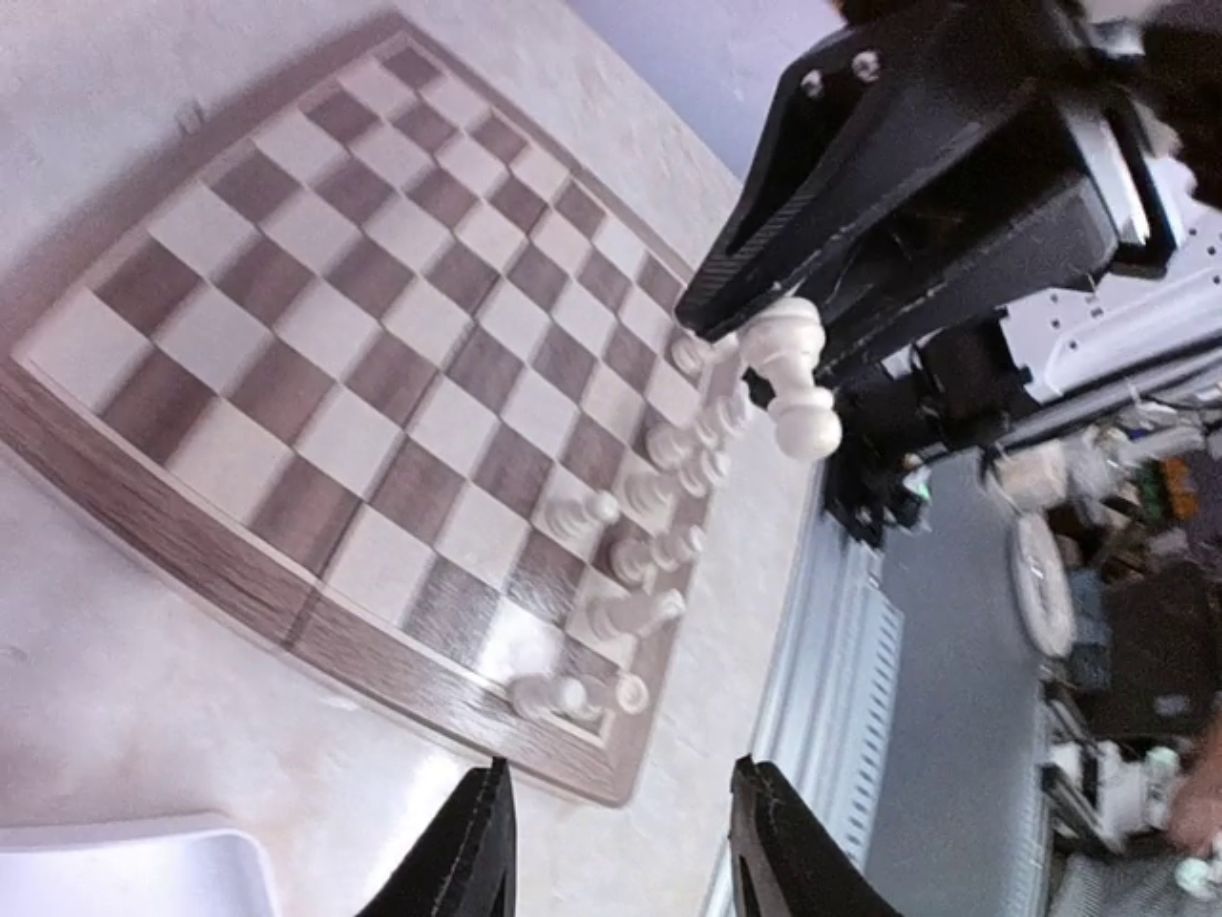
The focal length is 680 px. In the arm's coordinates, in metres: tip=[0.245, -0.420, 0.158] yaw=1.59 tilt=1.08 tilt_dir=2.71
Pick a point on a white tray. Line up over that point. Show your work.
White tray: pixel (155, 868)
Going straight down, the gripper lands at: (342, 770)
Offset right in the picture ≈ -0.062 m
Offset up in the picture ≈ -0.040 m
Picture right, in the arm's axes = (cos(yaw), sin(yaw)) = (cos(1.59), sin(1.59)) = (-0.019, 1.000)
Picture up, in the arm's axes = (-sin(yaw), cos(yaw)) = (-1.000, -0.019)
Move = offset right · picture right + offset up · picture up = -0.062 · (-0.019, 1.000) + (-0.040) · (-1.000, -0.019) = (0.041, -0.061) m
Goal = tip + move = (0.245, -0.420) + (0.041, -0.061) = (0.286, -0.481) m
Distance to move = √(0.041² + (-0.061)²) = 0.073 m
Already lined up (within 0.02 m)? 0.073 ≥ 0.02, so no
